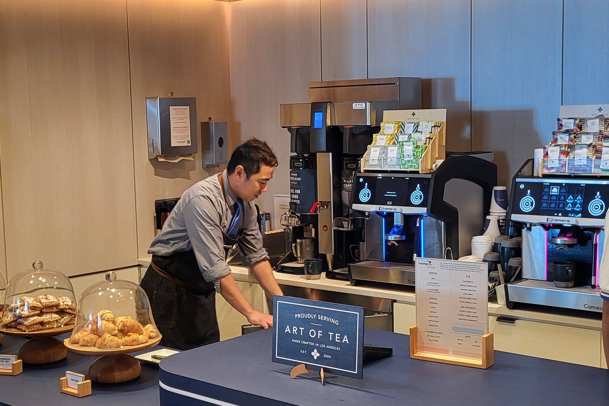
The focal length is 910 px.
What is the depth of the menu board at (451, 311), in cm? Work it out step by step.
Edge pixels: (460, 259), (460, 363)
True span ≈ 28.4 cm
Span in pixels = 363 - 259 = 104 px
Depth = focal length · true span / span in pixels = 910 · 28.4 / 104 = 248.5 cm
